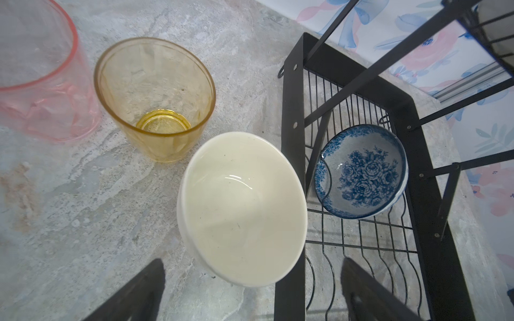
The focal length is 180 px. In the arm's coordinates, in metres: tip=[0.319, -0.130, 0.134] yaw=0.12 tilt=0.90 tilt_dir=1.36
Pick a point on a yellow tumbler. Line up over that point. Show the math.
Yellow tumbler: at (155, 100)
Where the gripper would land: (208, 253)
Offset right in the image ≈ -0.081 m
Offset up in the image ≈ 0.167 m
Image right, in the arm's axes = (cos(yaw), sin(yaw)) = (cos(0.12), sin(0.12)) = (0.993, 0.120)
Image up, in the arm's axes = (-sin(yaw), cos(yaw)) = (-0.120, 0.993)
Move = offset right × image right + offset up × image up = -0.081 × (0.993, 0.120) + 0.167 × (-0.120, 0.993) = (-0.100, 0.156) m
Target = tip + move = (0.319, -0.130) + (-0.100, 0.156) = (0.219, 0.026) m
Length of the move = √((-0.100)² + 0.156²) = 0.185 m
Lined up already (within 0.02 m)? 0.185 ≥ 0.02, so no
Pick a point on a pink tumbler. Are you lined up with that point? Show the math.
Pink tumbler: at (42, 83)
Where the gripper would land: (208, 253)
Offset right in the image ≈ -0.125 m
Offset up in the image ≈ 0.098 m
Image right, in the arm's axes = (cos(yaw), sin(yaw)) = (cos(0.12), sin(0.12)) = (0.993, 0.120)
Image up, in the arm's axes = (-sin(yaw), cos(yaw)) = (-0.120, 0.993)
Move = offset right × image right + offset up × image up = -0.125 × (0.993, 0.120) + 0.098 × (-0.120, 0.993) = (-0.136, 0.082) m
Target = tip + move = (0.319, -0.130) + (-0.136, 0.082) = (0.183, -0.048) m
Length of the move = √((-0.136)² + 0.082²) = 0.159 m
Lined up (within 0.02 m)? 0.159 ≥ 0.02, so no
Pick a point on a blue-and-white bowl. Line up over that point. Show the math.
Blue-and-white bowl: at (361, 172)
Where the gripper would land: (208, 253)
Offset right in the image ≈ 0.206 m
Offset up in the image ≈ 0.098 m
Image right, in the arm's axes = (cos(yaw), sin(yaw)) = (cos(0.12), sin(0.12)) = (0.993, 0.120)
Image up, in the arm's axes = (-sin(yaw), cos(yaw)) = (-0.120, 0.993)
Move = offset right × image right + offset up × image up = 0.206 × (0.993, 0.120) + 0.098 × (-0.120, 0.993) = (0.193, 0.122) m
Target = tip + move = (0.319, -0.130) + (0.193, 0.122) = (0.512, -0.008) m
Length of the move = √(0.193² + 0.122²) = 0.228 m
Lined up already (within 0.02 m)? 0.228 ≥ 0.02, so no
